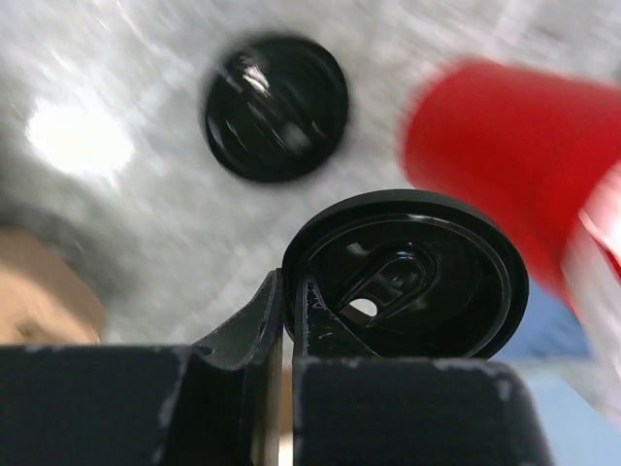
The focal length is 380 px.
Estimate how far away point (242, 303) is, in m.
0.31
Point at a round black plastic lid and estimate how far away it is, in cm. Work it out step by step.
Pixel: (277, 109)
Endpoints: (276, 36), (276, 182)
Apparent size = 182 - 36 = 146 px
Real size ≈ 8.2 cm
Depth = focal length * real size / apparent size = 380 * 8.2 / 146 = 21.3 cm
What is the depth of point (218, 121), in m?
0.22
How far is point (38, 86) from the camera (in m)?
0.20
